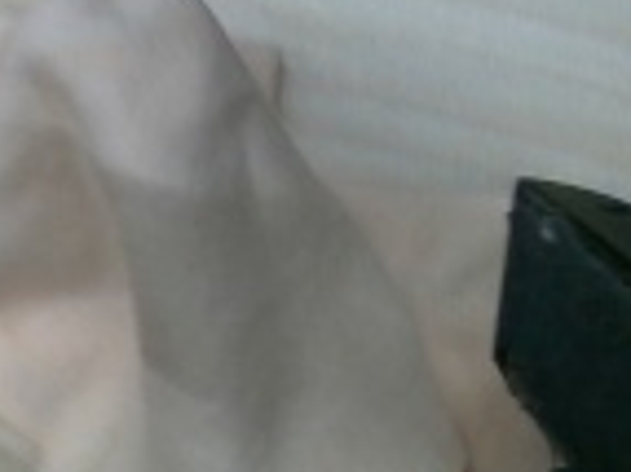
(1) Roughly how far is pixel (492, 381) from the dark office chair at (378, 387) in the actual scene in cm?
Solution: Not visible
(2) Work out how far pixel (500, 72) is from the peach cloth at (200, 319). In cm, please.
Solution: 7.4 centimetres
